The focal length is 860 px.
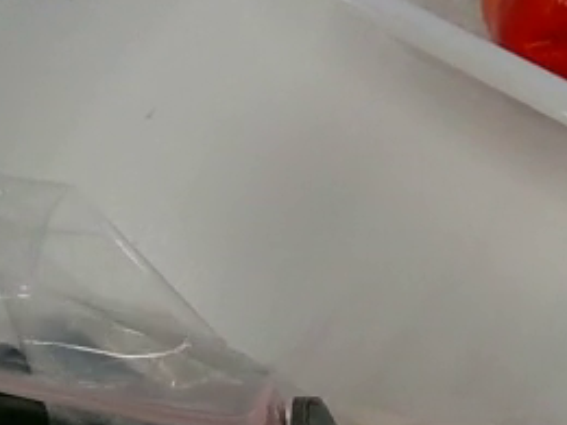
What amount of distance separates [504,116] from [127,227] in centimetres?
18.9

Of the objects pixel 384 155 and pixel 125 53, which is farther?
pixel 125 53

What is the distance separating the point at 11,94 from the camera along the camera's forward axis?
0.465m

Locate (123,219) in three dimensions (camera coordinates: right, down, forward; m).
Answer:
(-0.079, 0.004, 0.428)

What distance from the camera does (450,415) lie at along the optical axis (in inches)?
14.34

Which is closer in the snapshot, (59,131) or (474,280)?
(474,280)

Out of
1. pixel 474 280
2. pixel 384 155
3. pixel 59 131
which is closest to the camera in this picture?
pixel 474 280

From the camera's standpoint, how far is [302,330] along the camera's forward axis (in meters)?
0.391

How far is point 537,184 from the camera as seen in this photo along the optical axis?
0.387m

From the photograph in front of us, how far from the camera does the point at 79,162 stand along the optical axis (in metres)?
0.444

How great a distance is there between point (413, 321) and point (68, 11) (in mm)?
250

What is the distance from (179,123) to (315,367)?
142 millimetres

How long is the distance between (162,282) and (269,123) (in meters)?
0.094

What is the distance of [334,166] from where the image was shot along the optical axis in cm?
41.1

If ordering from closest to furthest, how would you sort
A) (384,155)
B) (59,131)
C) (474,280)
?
(474,280) < (384,155) < (59,131)

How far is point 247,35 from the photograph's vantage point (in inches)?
17.46

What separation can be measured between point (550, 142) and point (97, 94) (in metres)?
0.229

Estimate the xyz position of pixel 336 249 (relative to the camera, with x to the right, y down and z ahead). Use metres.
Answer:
(0.025, 0.018, 0.399)

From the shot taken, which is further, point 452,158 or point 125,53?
point 125,53

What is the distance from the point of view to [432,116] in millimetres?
408

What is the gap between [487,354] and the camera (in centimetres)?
36.9

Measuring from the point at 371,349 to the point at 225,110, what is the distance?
14.2 centimetres

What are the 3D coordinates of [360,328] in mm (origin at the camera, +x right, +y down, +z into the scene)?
(35, 53, 385)
